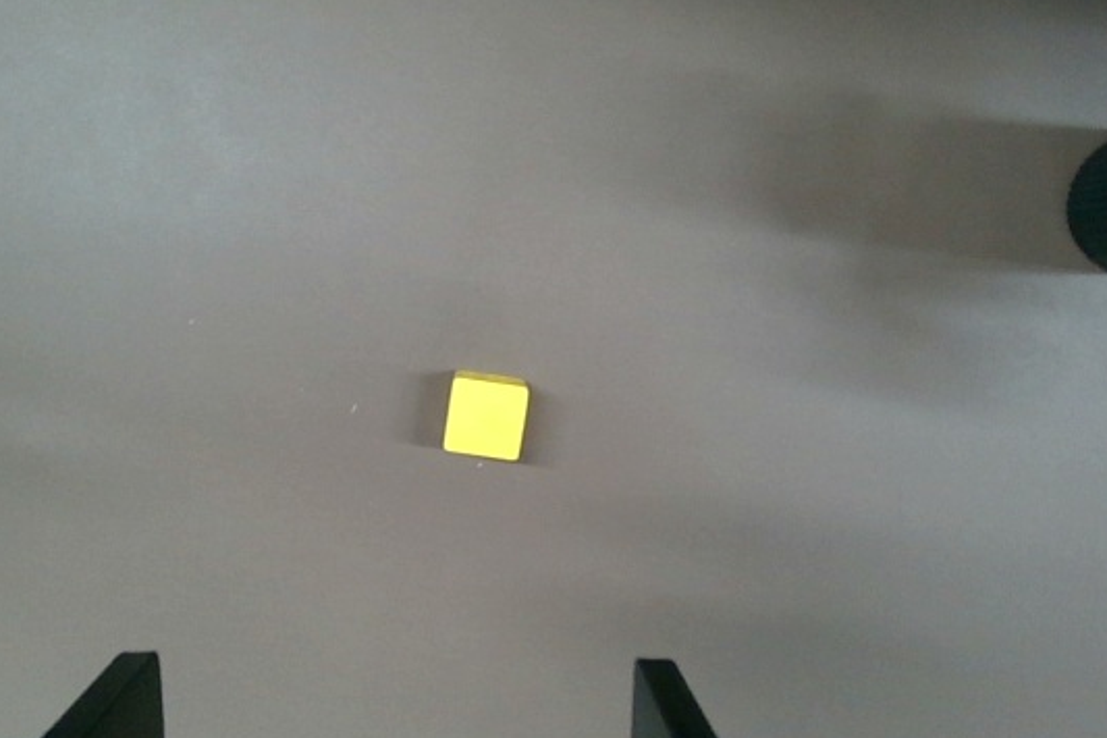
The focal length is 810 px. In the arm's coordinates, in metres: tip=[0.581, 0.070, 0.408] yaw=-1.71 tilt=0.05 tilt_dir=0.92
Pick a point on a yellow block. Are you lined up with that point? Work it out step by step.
Yellow block: at (487, 404)
Going straight down, the gripper lands at: (458, 424)
Offset right in the picture ≈ 0.018 m
Offset up in the picture ≈ 0.013 m
Picture right, in the arm's axes = (cos(yaw), sin(yaw)) = (cos(-1.71), sin(-1.71)) = (-0.139, -0.990)
Picture up, in the arm's axes = (-sin(yaw), cos(yaw)) = (0.990, -0.139)
Move = offset right × picture right + offset up × picture up = 0.018 × (-0.139, -0.990) + 0.013 × (0.990, -0.139) = (0.010, -0.020) m
Target = tip + move = (0.581, 0.070) + (0.010, -0.020) = (0.591, 0.050) m
Distance to move = √(0.010² + (-0.020)²) = 0.022 m
Lined up (within 0.02 m)? 0.022 ≥ 0.02, so no
